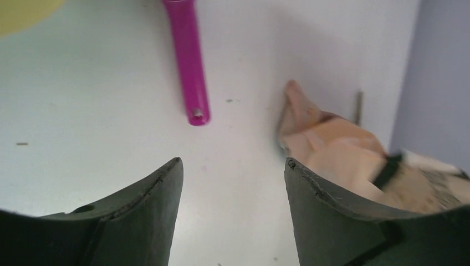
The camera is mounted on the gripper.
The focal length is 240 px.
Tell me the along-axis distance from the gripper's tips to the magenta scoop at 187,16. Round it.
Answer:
5 inches
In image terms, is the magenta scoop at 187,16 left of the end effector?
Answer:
yes
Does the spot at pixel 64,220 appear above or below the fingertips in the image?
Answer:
below
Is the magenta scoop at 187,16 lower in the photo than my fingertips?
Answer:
no
